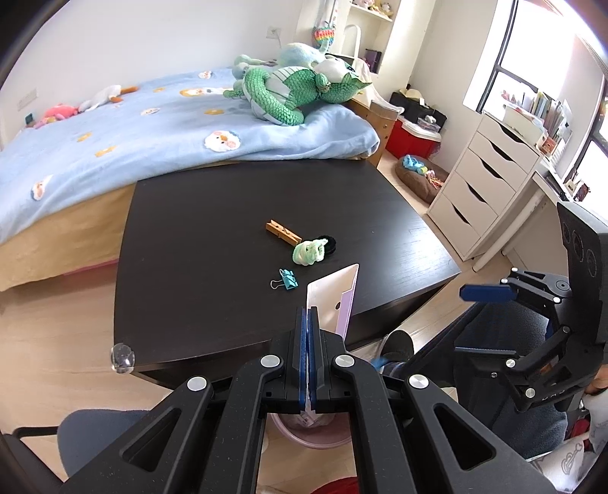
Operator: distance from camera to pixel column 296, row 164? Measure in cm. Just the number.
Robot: 51.8
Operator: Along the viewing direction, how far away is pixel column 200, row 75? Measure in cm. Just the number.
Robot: 95.2
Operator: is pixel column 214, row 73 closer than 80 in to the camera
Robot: Yes
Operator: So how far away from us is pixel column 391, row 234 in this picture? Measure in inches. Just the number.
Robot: 16.5
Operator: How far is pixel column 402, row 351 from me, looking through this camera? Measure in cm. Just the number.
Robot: 61.0
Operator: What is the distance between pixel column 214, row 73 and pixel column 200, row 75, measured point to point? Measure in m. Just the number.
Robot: 0.092
